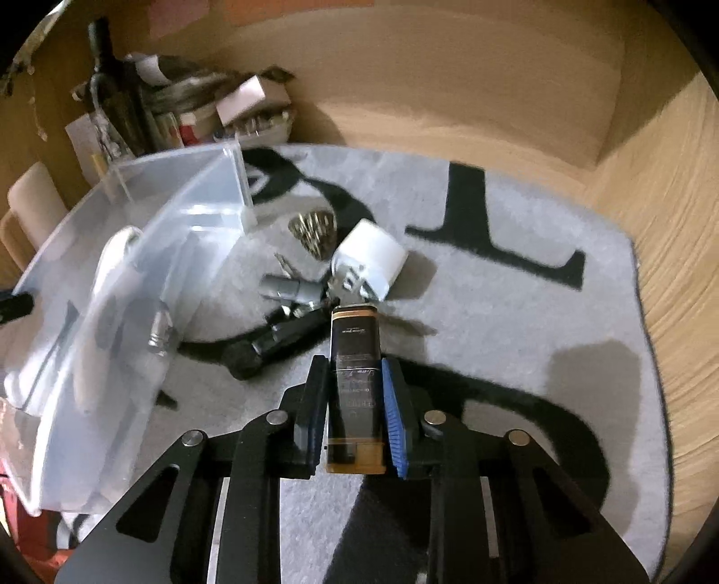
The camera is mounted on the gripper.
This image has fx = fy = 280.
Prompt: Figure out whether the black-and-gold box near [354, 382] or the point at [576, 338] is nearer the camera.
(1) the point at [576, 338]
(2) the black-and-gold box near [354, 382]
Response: (2)

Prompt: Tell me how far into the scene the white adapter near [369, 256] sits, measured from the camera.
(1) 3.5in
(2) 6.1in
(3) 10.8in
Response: (2)

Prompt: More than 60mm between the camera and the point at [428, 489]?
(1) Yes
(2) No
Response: (1)

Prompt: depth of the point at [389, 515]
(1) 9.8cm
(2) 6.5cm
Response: (1)

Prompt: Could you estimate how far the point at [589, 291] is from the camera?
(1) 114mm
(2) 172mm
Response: (2)

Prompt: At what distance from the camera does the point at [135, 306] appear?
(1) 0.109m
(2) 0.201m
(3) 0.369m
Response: (1)

